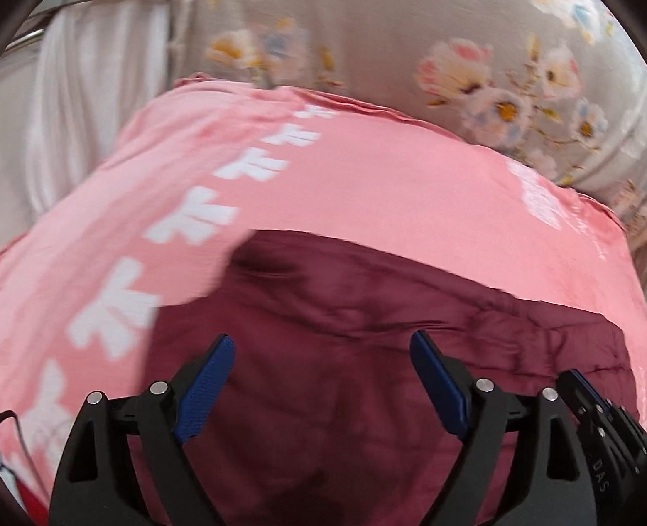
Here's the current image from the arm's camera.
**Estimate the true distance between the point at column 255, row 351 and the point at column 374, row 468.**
about 11.0 cm

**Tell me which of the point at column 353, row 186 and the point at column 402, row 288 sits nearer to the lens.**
the point at column 402, row 288

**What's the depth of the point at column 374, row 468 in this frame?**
about 11.1 cm

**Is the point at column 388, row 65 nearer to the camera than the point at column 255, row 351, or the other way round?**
the point at column 255, row 351

